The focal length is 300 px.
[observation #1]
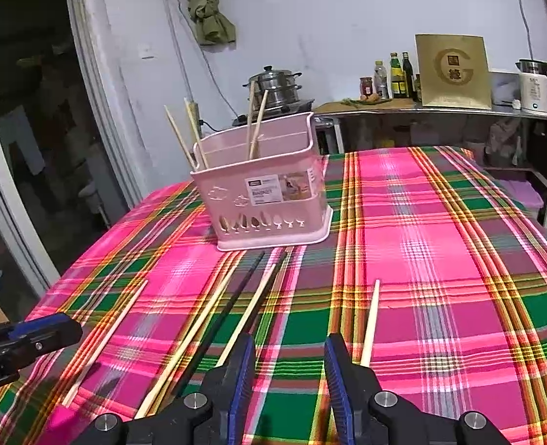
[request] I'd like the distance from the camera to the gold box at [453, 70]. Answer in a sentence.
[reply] Seen from the camera, the gold box at [453, 70] lies at a depth of 90.7 centimeters.
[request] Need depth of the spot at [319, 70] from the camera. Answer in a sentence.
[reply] In camera coordinates, the spot at [319, 70] has a depth of 152.4 centimeters.
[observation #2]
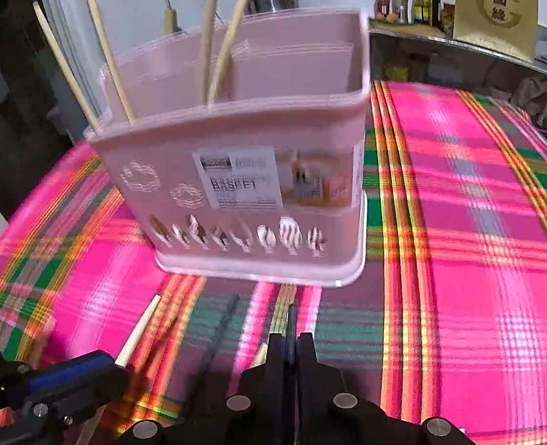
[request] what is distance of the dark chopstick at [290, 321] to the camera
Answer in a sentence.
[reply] In this image, the depth of the dark chopstick at [290, 321] is roughly 15.3 centimeters.
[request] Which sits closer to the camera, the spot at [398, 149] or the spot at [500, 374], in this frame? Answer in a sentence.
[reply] Comparing the spot at [398, 149] with the spot at [500, 374], the nearer to the camera is the spot at [500, 374].
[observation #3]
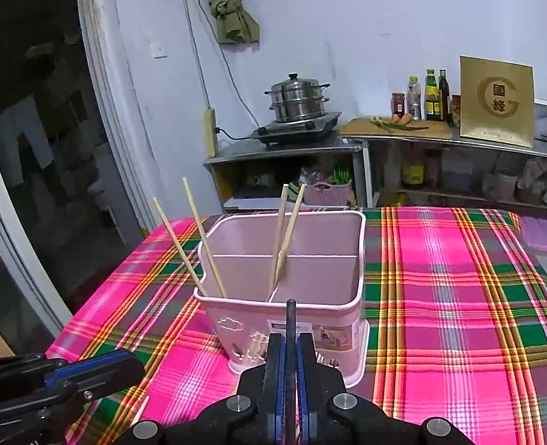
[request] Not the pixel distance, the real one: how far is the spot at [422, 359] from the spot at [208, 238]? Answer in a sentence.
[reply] The spot at [422, 359] and the spot at [208, 238] sit about 24.9 centimeters from each other.
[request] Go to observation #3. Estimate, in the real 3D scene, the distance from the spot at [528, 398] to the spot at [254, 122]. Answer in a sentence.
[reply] From the spot at [528, 398] to the spot at [254, 122] it is 177.5 centimeters.
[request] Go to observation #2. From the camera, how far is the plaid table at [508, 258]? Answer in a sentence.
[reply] From the lens, the plaid table at [508, 258] is about 15.7 centimeters away.
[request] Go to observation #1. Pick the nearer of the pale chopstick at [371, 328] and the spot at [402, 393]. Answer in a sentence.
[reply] Measured from the camera, the closer of the pale chopstick at [371, 328] and the spot at [402, 393] is the spot at [402, 393].
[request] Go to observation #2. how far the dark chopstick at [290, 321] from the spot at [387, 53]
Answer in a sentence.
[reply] The 3D distance between the dark chopstick at [290, 321] and the spot at [387, 53] comes to 133.7 centimeters.
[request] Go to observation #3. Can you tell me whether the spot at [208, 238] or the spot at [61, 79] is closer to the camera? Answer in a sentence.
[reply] Between the spot at [208, 238] and the spot at [61, 79], the lens is nearest to the spot at [208, 238].
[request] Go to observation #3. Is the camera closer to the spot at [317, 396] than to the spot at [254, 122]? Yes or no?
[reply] yes
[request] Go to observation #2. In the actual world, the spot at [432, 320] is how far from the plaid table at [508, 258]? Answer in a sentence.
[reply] Going straight from the spot at [432, 320] to the plaid table at [508, 258] covers 8.1 centimeters.
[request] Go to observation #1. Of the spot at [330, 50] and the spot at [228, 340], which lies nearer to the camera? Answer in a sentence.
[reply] Of the two, the spot at [330, 50] and the spot at [228, 340], the one nearest the camera is the spot at [228, 340].
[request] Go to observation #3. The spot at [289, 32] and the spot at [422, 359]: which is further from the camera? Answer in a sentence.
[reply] For the spot at [289, 32] versus the spot at [422, 359], the deeper object is the spot at [289, 32].
